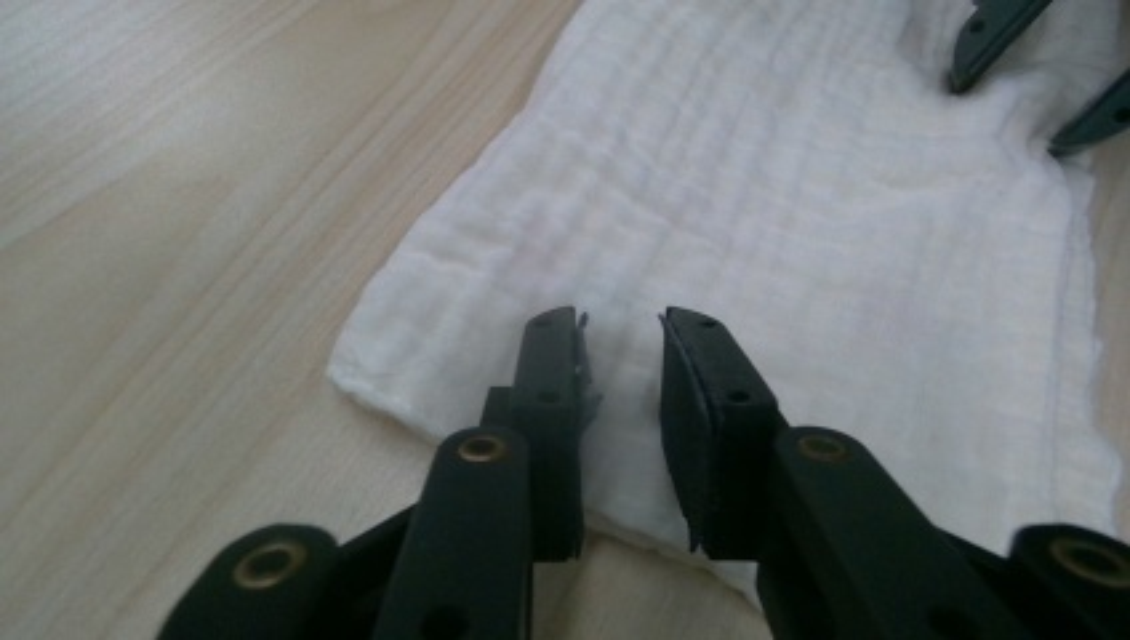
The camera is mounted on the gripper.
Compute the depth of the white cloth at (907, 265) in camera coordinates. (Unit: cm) 14 cm
